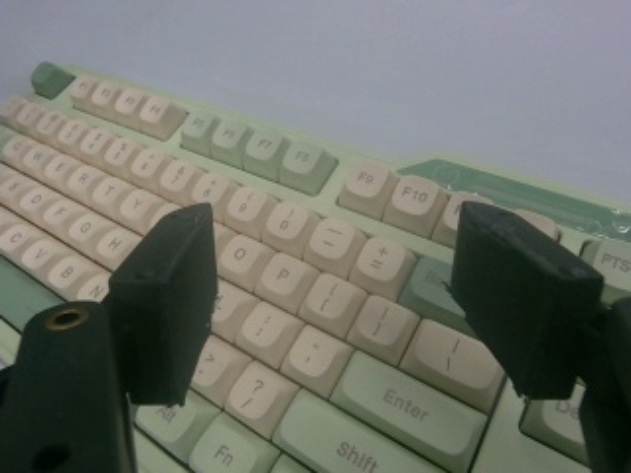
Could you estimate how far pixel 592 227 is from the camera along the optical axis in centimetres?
14.0

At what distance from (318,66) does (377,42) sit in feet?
0.13

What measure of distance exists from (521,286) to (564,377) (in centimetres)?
1.7

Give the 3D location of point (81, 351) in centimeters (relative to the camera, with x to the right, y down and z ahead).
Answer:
(-3.3, 1.6, 6.0)

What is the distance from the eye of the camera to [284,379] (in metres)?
0.13

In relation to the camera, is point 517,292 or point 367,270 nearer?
point 517,292

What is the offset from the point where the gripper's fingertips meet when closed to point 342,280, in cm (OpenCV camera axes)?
(0.3, 0.8, 3.1)

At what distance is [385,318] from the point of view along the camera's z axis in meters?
0.13

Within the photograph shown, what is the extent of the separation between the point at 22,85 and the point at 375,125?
0.884 feet

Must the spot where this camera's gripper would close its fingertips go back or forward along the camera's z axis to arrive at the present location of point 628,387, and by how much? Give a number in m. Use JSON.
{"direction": "back", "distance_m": 0.053}

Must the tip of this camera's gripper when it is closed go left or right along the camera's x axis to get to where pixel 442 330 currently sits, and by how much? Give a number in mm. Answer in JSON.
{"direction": "right", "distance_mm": 32}

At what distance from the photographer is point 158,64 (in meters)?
0.30

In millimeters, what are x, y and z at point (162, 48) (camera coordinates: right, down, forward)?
(-112, -138, 309)

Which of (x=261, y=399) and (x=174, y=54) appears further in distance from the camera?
(x=174, y=54)

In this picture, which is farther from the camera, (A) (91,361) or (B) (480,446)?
(B) (480,446)

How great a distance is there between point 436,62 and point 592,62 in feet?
0.26

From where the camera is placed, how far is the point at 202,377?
0.13 meters

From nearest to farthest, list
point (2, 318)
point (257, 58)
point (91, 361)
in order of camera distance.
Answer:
point (91, 361), point (2, 318), point (257, 58)

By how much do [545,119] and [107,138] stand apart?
213 millimetres

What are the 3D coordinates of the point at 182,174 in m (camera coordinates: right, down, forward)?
(-0.056, -0.026, 0.179)

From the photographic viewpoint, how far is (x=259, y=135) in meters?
0.18

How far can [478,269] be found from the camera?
9.0cm

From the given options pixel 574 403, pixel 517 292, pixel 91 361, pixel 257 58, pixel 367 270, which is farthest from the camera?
pixel 257 58

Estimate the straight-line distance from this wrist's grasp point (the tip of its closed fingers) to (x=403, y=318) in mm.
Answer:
35

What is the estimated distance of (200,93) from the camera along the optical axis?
271mm

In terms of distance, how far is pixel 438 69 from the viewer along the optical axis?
0.808 feet

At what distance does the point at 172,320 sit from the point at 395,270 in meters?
0.08
